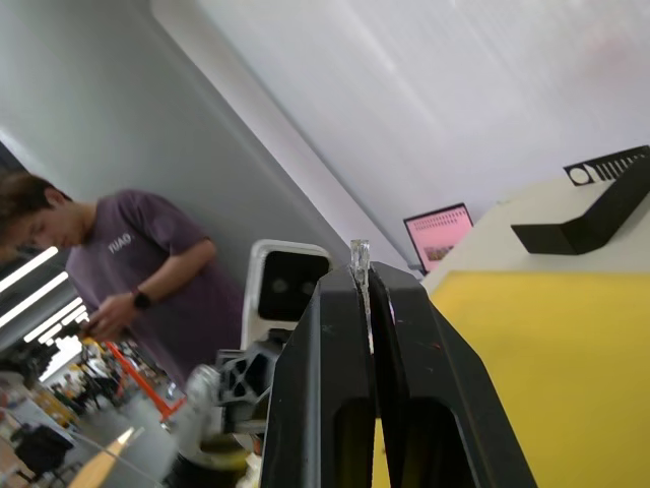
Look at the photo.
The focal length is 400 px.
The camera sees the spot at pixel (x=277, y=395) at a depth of 2.4 in.
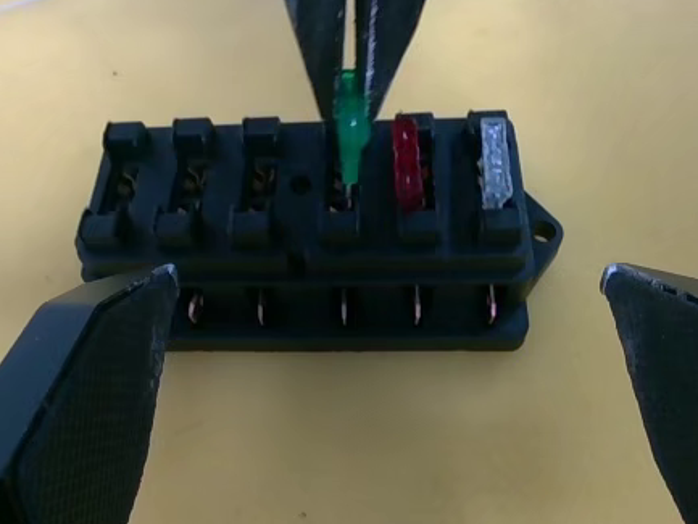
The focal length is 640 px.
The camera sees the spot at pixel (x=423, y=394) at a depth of 5.3 in.
